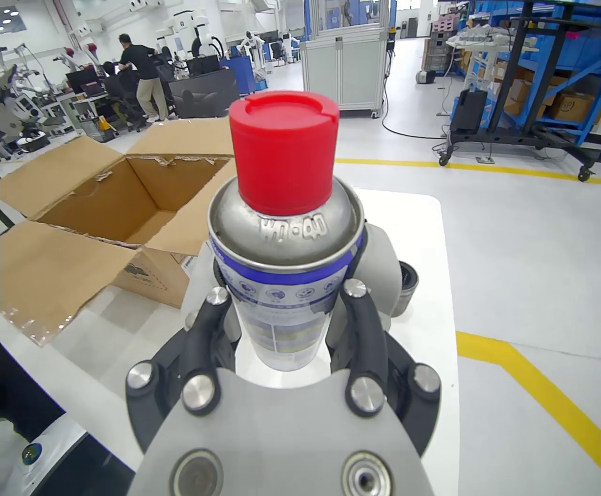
**Set the gripper width for the red cap @ column 282, row 133: how wide is it? Use a full sentence.**
The red cap @ column 282, row 133 is approximately 2.9 centimetres in width.

**I want the one farther from the camera, the cylindrical metal spray can @ column 287, row 226 or the box @ column 107, row 216. Use a full sentence.**
Measured from the camera, the farther of the cylindrical metal spray can @ column 287, row 226 and the box @ column 107, row 216 is the box.

